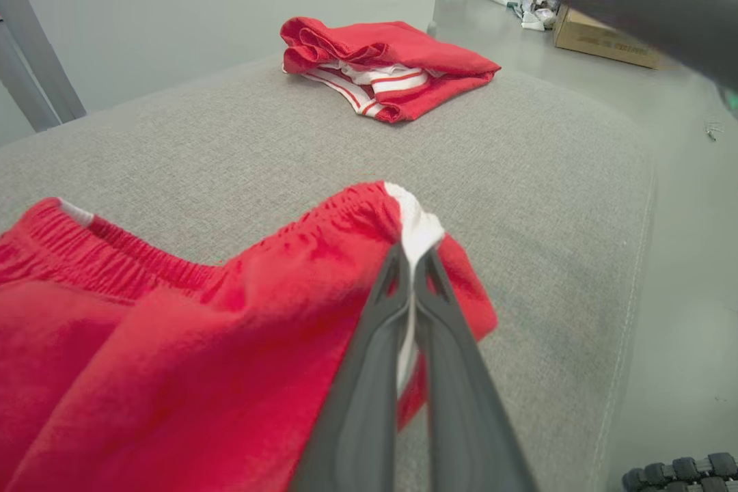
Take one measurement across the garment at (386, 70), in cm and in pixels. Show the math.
Physical span ≈ 19.5 cm
Endpoints: (283, 26), (449, 97)
Apparent span = √((449 − 283)² + (97 − 26)²) = 181 px
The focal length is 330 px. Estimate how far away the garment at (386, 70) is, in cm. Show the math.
Depth = focal length × physical span ÷ apparent span = 330 × 19.5 ÷ 181 = 35.6 cm
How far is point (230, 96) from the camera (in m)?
0.334
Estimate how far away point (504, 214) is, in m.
0.258
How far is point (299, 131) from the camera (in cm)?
29.4
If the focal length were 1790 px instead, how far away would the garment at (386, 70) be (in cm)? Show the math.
Depth = focal length × physical span ÷ apparent span = 1790 × 19.5 ÷ 181 = 192.8 cm
